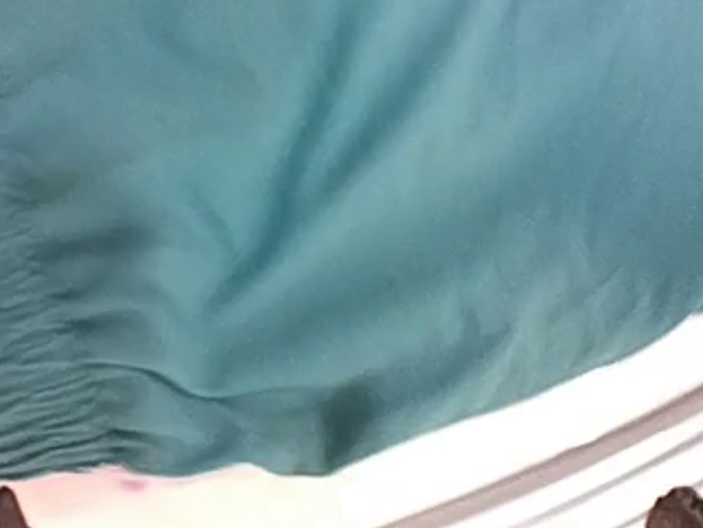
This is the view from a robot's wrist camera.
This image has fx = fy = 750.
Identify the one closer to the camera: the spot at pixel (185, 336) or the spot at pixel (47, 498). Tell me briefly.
The closer one is the spot at pixel (185, 336).
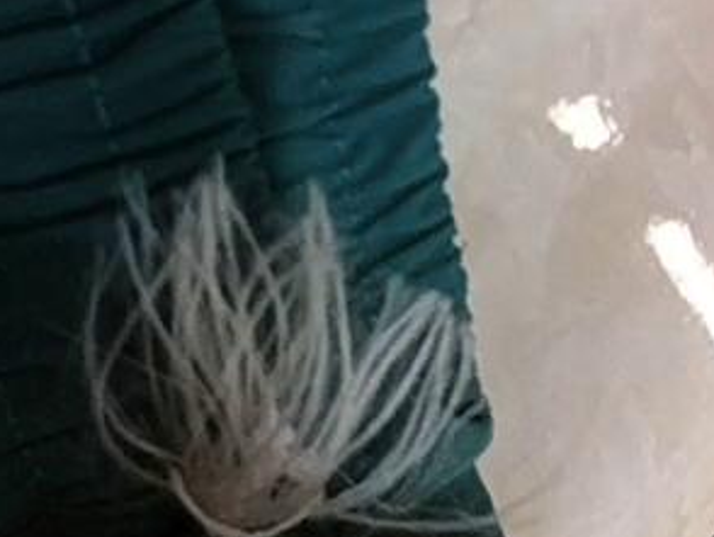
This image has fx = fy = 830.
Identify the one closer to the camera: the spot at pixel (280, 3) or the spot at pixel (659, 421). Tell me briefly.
The closer one is the spot at pixel (280, 3).
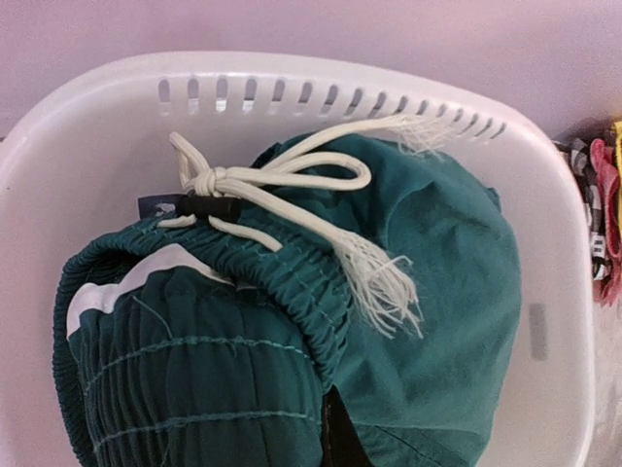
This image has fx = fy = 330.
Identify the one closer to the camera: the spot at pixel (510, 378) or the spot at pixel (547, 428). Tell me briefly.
The closer one is the spot at pixel (547, 428).
